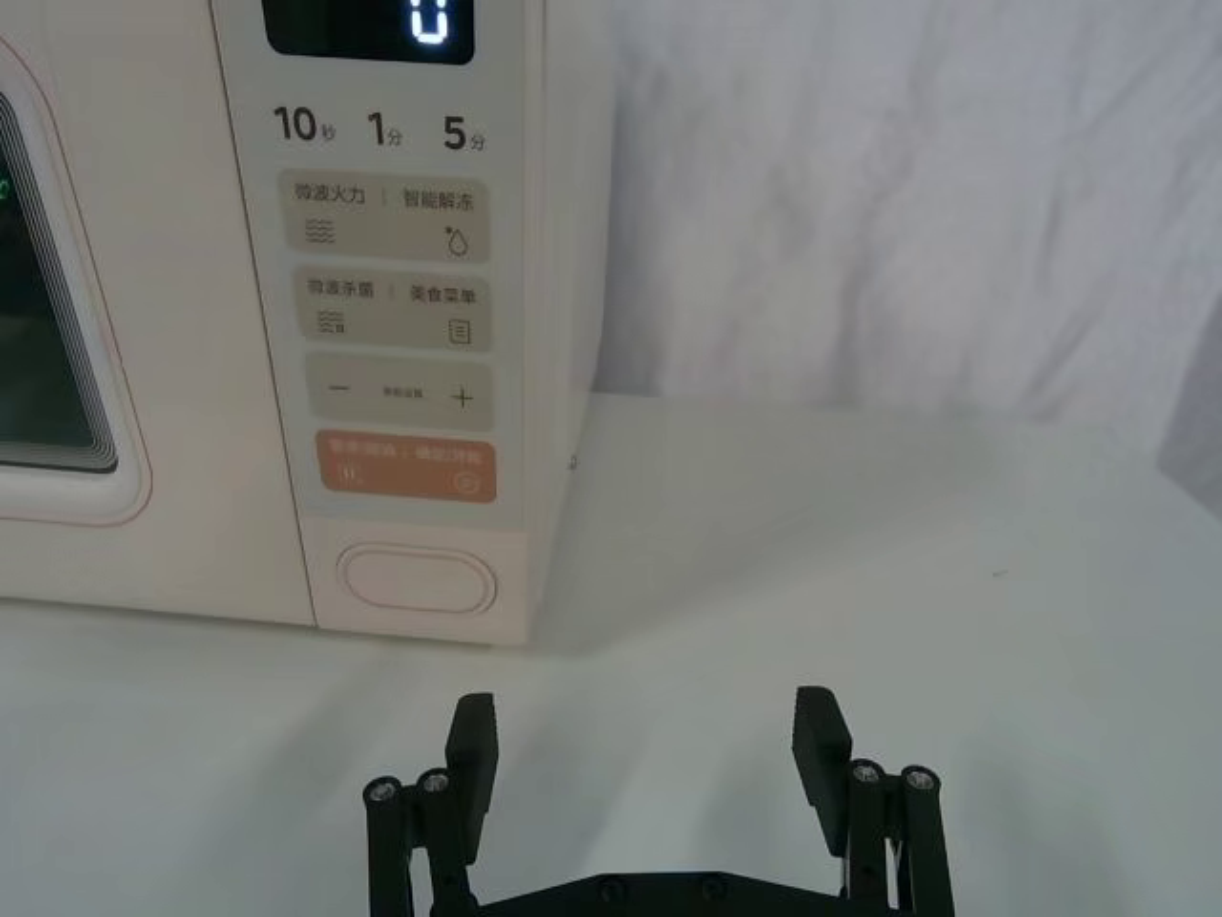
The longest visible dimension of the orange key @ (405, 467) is 57 millimetres.
